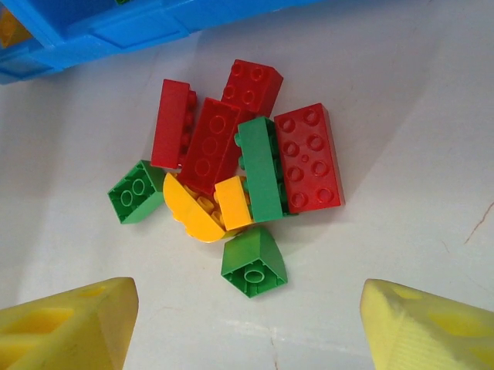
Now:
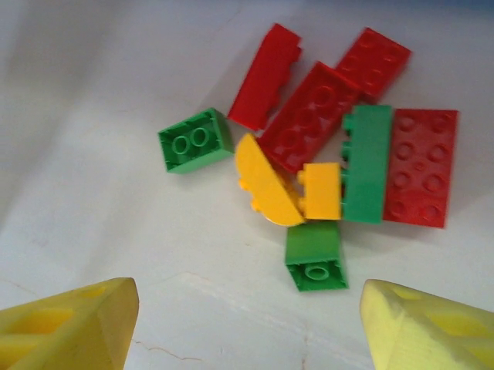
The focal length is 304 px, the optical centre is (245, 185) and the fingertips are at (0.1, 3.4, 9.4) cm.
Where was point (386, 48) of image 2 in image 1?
[251, 70]
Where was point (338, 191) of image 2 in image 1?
[245, 199]
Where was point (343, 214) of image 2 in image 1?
[253, 217]
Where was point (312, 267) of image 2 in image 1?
[247, 271]
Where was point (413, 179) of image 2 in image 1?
[303, 171]
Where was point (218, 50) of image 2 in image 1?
[143, 111]
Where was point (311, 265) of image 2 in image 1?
[246, 270]
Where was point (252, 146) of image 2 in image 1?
[174, 182]
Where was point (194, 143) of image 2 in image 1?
[136, 193]
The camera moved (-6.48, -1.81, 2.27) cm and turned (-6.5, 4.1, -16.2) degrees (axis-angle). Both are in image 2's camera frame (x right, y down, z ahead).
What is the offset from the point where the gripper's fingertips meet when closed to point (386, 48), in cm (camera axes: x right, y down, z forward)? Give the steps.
In image 1: (251, 70)
Lens distortion: small
Corrected for the turn = (251, 70) rotated by (6.5, -4.1, 16.2) degrees = (268, 33)
Shift in x = 268 − 386 = -118 px
Pixels from centre = 268 − 245 = 23 px
Depth = (focal length × move right − pixels from centre × move ahead) ÷ shift = (304 × (-6.48) − 23 × 2.27) ÷ (-118) = (-1969.92 − 52.21) ÷ (-118) = -2022.13 ÷ (-118) = 17.1 cm
Right of the camera = (x − centre x) × depth ÷ focal length = (386 − 245) × 17.1 ÷ 304 = 7.9 cm
Down from the camera = (y − centre y) × depth ÷ focal length = (48 − 185) × 17.1 ÷ 304 = -7.7 cm
From the fingertips = (right, down, depth) − fingertips = (7.9, -7.7, 17.1) − (0.1, 3.4, 9.4) = (7.8, -11.1, 7.7) cm
Between the fingers? no
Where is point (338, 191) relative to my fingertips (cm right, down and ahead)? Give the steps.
In image 1: (245, 199)
Lens distortion: small
Corrected for the turn = (245, 199) rotated by (6.5, -4.1, 16.2) degrees = (224, 161)
Shift in x = 224 − 338 = -114 px
Pixels from centre = 224 − 245 = -21 px
Depth = (focal length × move right − pixels from centre × move ahead) ÷ shift = (304 × (-6.48) − (-21) × 2.27) ÷ (-114) = (-1969.92 − (-47.67)) ÷ (-114) = -1922.25 ÷ (-114) = 16.9 cm
Right of the camera = (x − centre x) × depth ÷ focal length = (338 − 245) × 16.9 ÷ 304 = 5.2 cm
Down from the camera = (y − centre y) × depth ÷ focal length = (191 − 185) × 16.9 ÷ 304 = 0.3 cm
From the fingertips = (right, down, depth) − fingertips = (5.2, 0.3, 16.9) − (0.1, 3.4, 9.4) = (5.1, -3.1, 7.5) cm
Between the fingers? no
